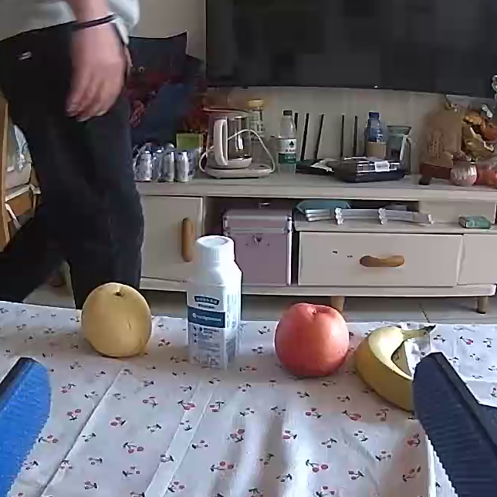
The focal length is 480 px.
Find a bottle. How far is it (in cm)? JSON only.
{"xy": [213, 290], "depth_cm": 46.5}
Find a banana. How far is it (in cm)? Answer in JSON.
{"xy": [384, 376], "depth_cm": 42.1}
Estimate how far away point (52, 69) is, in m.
0.683
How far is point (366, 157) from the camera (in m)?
1.668
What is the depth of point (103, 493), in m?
0.309
